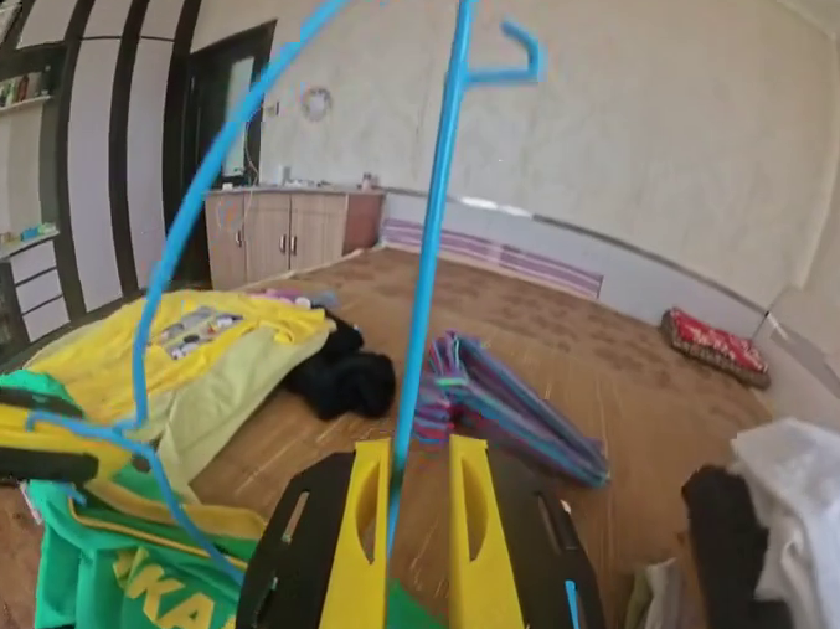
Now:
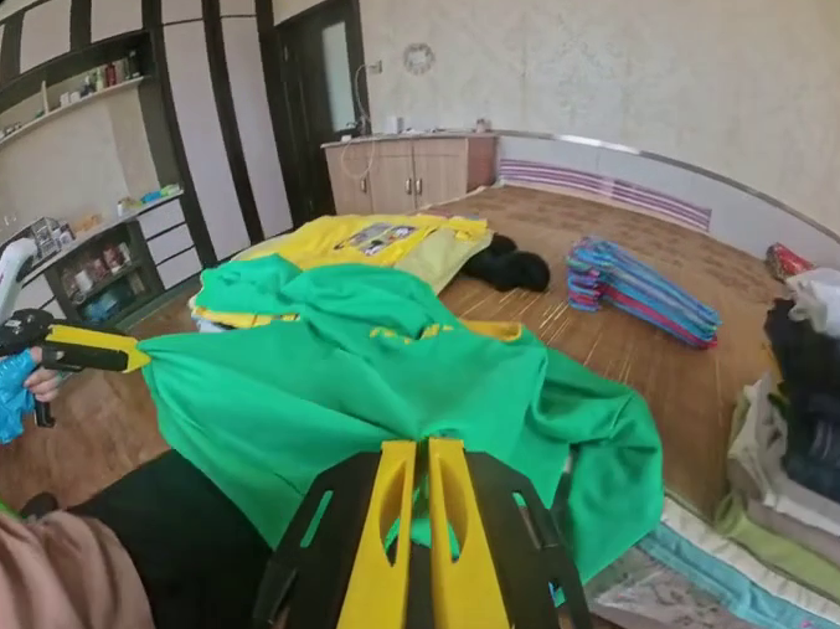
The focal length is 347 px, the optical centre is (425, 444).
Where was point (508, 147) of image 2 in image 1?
[393, 205]
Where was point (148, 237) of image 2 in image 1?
[18, 282]
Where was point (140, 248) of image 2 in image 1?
[9, 294]
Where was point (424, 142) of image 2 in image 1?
[303, 197]
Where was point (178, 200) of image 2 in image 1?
[52, 241]
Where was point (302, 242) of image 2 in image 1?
[112, 333]
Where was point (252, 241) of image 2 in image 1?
[123, 293]
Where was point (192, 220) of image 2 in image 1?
[64, 265]
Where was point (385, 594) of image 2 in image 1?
moved
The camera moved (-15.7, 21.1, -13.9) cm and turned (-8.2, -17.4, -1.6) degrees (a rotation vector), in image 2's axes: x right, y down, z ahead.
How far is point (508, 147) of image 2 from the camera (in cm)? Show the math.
Match in image 1: (393, 205)
Lens distortion: too large to triangulate
Estimated depth ≈ 167.7 cm
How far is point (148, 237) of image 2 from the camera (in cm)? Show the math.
Match in image 1: (18, 282)
Lens distortion: too large to triangulate
Estimated depth ≈ 192.4 cm
